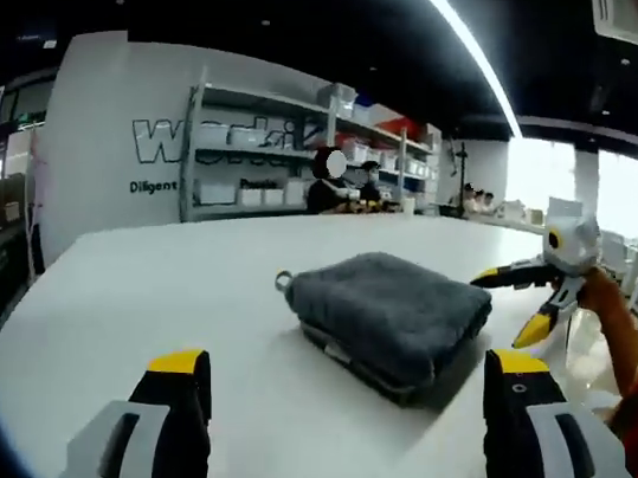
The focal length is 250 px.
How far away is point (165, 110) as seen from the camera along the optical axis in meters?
1.978

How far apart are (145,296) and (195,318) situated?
0.390 feet

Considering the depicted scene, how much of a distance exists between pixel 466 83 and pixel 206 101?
3.685 m

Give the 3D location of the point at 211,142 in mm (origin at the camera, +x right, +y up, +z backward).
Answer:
(-1064, 930, -2162)

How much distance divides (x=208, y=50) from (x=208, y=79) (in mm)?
404

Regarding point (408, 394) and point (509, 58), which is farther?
point (509, 58)

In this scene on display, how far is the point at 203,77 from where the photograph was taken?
5.443 ft

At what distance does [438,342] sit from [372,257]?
0.520 feet

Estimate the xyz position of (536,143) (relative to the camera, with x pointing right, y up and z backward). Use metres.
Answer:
(4.985, 2.311, -3.884)

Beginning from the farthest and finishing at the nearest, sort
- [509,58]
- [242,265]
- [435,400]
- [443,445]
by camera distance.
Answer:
1. [509,58]
2. [242,265]
3. [435,400]
4. [443,445]

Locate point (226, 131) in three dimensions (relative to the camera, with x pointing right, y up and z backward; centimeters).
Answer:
(-94.5, 106.5, -224.3)

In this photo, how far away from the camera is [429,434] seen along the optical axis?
0.126m

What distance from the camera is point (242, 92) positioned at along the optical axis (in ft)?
6.565

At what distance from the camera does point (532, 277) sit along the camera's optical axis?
0.260 m

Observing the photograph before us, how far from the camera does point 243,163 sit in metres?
2.718

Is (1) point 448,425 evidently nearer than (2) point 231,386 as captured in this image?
Yes

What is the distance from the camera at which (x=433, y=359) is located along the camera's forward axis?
0.478ft

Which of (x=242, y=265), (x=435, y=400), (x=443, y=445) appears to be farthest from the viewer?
(x=242, y=265)

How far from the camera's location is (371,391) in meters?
0.180

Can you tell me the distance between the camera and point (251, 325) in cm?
27.6

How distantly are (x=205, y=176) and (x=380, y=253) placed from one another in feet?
8.520

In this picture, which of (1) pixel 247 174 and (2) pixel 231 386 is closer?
(2) pixel 231 386

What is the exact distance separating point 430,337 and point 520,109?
5518 mm
